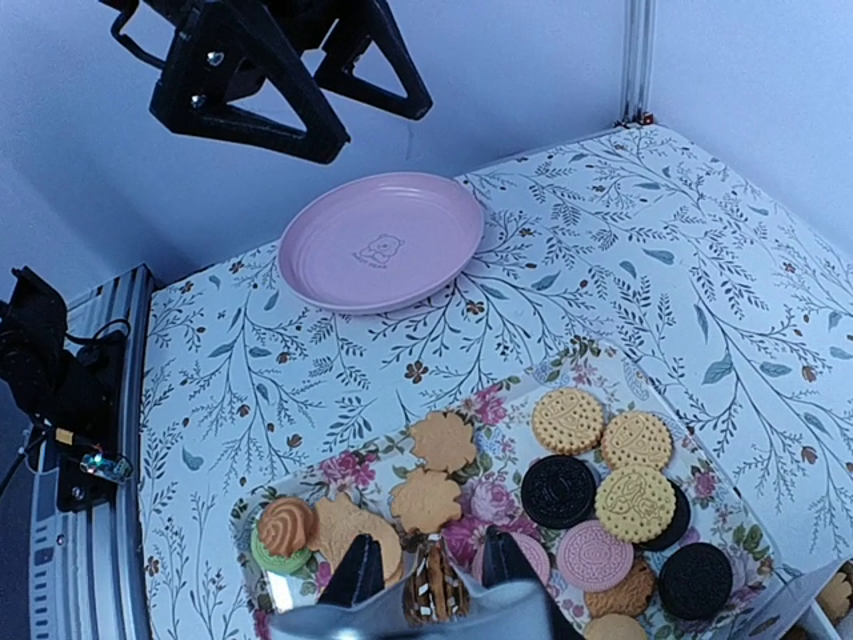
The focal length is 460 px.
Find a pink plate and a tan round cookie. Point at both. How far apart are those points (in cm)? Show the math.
Pink plate: at (383, 240), depth ≈ 44.0 cm
Tan round cookie: at (567, 420), depth ≈ 27.9 cm
Difference in the image plane ≈ 19.5 cm
Depth difference = 44.0 − 27.9 = 16.1 cm
Straight-line distance = √(difference in the image plane² + depth difference²) = √(19.5² + 16.1²) = 25.3 cm
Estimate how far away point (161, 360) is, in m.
0.387
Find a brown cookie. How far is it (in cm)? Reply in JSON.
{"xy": [629, 599], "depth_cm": 20.1}
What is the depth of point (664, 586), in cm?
19.9
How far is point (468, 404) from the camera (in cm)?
30.0
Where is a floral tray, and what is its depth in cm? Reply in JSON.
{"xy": [365, 472], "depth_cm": 28.9}
